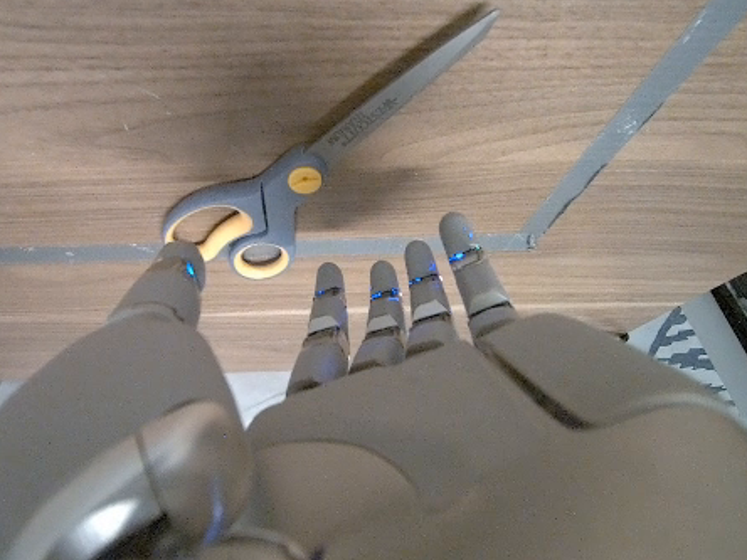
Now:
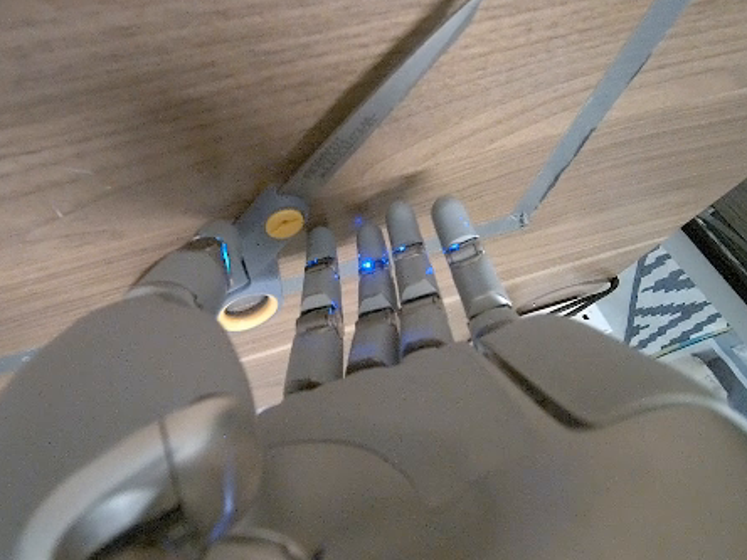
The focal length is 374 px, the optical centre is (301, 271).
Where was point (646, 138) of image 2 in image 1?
[659, 188]
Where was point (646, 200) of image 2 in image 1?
[660, 256]
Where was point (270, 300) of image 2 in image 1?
[282, 255]
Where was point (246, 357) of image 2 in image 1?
[255, 311]
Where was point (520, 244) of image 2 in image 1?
[527, 268]
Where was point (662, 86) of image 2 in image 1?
[674, 138]
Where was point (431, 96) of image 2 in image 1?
[450, 97]
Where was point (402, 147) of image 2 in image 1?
[420, 138]
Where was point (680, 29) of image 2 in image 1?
[692, 85]
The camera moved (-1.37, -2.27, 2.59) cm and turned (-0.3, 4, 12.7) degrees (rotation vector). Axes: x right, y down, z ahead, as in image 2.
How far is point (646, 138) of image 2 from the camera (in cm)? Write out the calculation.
In image 1: (659, 188)
Lens distortion: small, but non-square pixels can throw off triangulation
Estimated depth: about 22.1 cm
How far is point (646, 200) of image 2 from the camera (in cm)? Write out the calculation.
In image 1: (660, 256)
Lens distortion: small
With the camera's turn undone = (660, 256) rotated by (0.3, -4, -12.7) degrees = (602, 184)
Disparity in x = 602 - 646 = -44 px
Pixels from centre = 602 - 301 = 301 px
Depth = (focal length * move right - pixels from centre * move ahead) / disparity = (374 * (-1.37) - 301 * 2.59) / (-44) = (-512.38 - 779.59) / (-44) = -1291.97 / (-44) = 29.4 cm
